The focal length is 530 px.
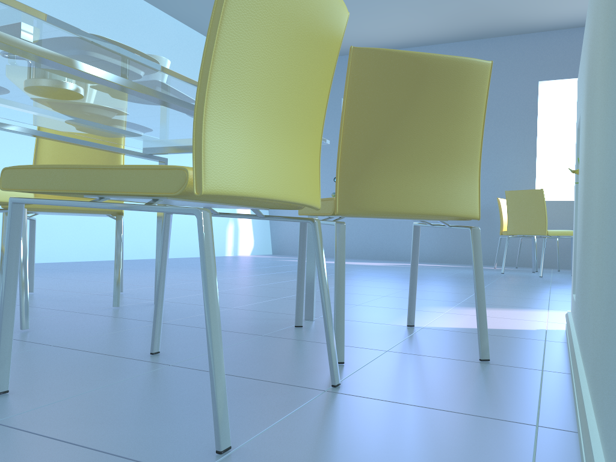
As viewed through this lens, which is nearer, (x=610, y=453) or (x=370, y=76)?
(x=610, y=453)

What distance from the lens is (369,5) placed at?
514cm

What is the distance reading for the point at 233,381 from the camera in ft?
3.32

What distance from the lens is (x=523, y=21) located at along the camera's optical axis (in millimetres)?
5393

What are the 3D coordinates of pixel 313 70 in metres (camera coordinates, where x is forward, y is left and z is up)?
(0.90, -0.01, 0.27)

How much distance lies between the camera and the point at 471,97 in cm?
124

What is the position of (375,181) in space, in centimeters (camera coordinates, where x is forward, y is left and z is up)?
(122, -15, 11)

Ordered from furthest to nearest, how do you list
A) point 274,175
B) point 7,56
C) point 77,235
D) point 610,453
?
point 77,235, point 7,56, point 274,175, point 610,453

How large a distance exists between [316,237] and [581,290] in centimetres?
57

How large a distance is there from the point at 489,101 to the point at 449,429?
564 centimetres

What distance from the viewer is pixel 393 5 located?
512 centimetres

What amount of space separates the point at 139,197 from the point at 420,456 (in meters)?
0.54

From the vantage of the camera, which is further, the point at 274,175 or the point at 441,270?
the point at 441,270

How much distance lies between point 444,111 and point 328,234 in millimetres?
5422

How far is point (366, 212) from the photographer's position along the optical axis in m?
1.22

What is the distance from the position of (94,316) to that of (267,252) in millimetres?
5172

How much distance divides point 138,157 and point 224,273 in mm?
1775

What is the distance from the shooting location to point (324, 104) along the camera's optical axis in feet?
3.26

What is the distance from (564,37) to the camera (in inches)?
219

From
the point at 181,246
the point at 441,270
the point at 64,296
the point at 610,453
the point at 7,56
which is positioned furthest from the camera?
the point at 181,246

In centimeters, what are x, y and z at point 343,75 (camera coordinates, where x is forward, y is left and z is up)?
(659, -44, 192)

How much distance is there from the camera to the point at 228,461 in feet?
2.16

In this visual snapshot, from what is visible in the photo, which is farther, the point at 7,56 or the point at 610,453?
the point at 7,56
